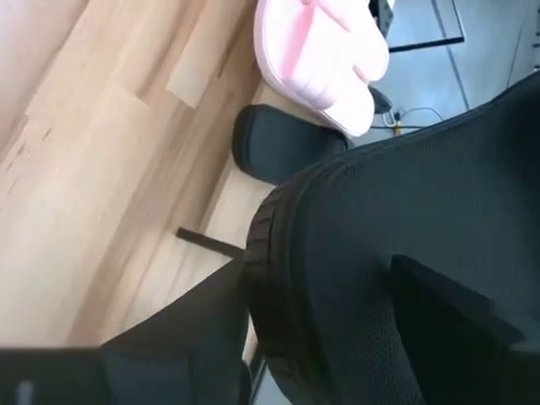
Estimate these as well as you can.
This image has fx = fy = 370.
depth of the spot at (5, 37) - 0.287 m
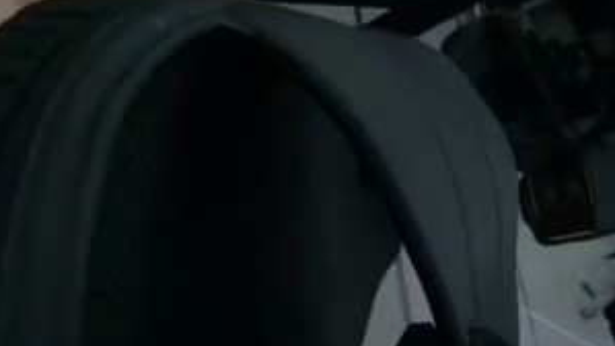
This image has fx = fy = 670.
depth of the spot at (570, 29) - 0.226 m
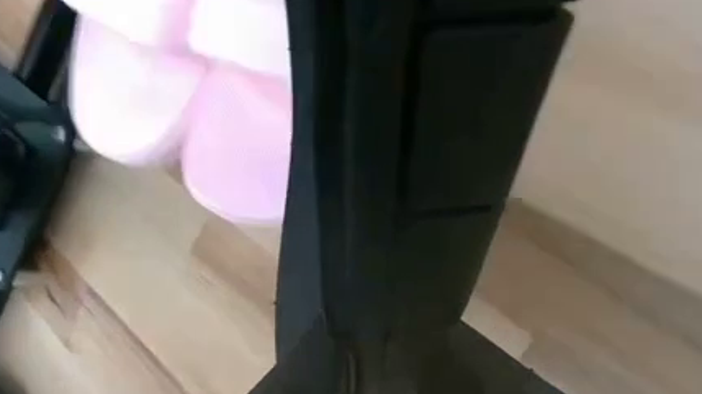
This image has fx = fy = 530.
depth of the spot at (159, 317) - 0.306 m
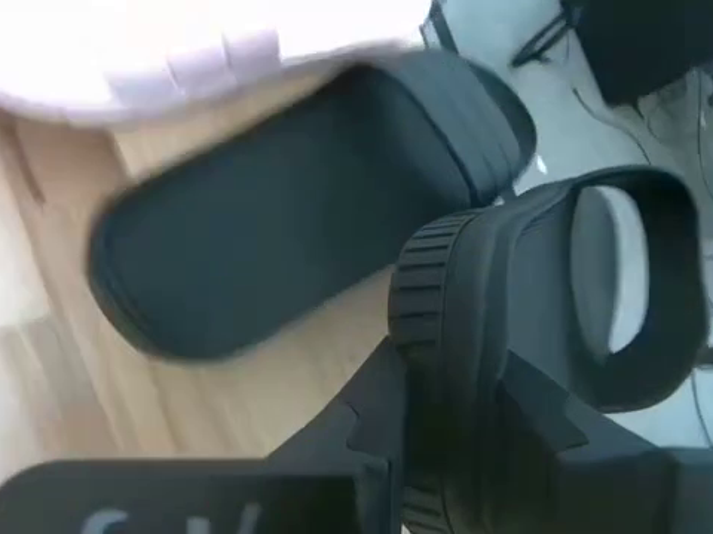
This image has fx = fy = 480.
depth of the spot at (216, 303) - 0.191 m
